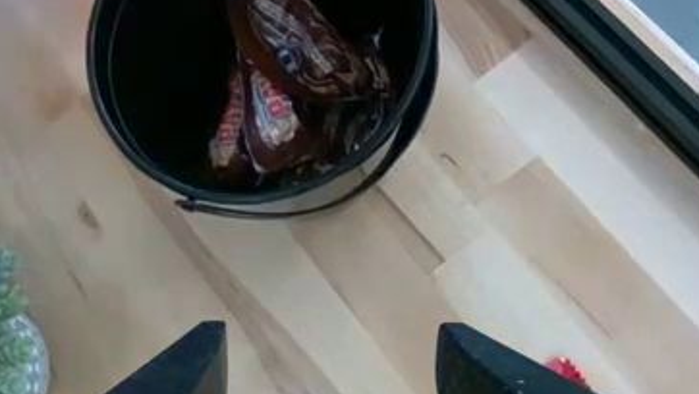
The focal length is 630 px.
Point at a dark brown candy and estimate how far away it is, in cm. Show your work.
Pixel: (294, 45)
Edges: (263, 73), (321, 15)
Span in pixels = sqrt((321 - 263)^2 + (73 - 15)^2) = 82 px
Physical span: about 4.0 cm
Depth = focal length * physical span / span in pixels = 630 * 4.0 / 82 = 30.7 cm
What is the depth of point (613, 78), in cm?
33.1
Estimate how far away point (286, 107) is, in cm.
31.0
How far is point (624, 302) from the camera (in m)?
0.315
